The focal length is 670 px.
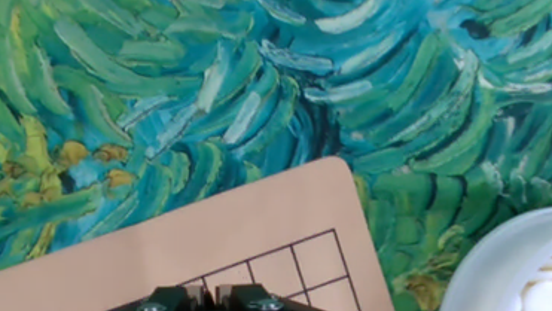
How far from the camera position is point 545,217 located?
342 mm

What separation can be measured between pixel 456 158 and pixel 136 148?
6.29 inches

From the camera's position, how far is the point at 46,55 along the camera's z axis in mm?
294

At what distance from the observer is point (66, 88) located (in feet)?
0.976

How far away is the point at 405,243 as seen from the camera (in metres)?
0.346

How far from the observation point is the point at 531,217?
13.58 inches

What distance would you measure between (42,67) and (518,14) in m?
0.237

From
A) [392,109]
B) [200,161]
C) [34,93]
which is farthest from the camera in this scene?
[392,109]

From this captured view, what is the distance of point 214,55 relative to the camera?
31.4 cm

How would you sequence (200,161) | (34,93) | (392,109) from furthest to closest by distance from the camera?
(392,109) → (200,161) → (34,93)

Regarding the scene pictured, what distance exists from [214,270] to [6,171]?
0.107 metres

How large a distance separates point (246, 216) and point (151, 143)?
58 millimetres

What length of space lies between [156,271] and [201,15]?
4.80 inches

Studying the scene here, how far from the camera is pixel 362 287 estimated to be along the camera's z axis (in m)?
0.341

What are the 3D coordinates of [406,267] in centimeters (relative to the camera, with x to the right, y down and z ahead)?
(6.5, 5.6, 34.7)

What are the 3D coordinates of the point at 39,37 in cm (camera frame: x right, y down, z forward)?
(-10.6, -5.3, 29.3)

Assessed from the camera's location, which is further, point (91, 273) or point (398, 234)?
point (398, 234)

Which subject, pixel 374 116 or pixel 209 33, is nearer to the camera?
pixel 209 33

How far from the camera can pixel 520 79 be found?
355 mm

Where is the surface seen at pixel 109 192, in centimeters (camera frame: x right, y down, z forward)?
(-7.7, 1.7, 30.6)

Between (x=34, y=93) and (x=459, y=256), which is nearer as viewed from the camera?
(x=34, y=93)

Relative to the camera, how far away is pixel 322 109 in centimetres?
32.9
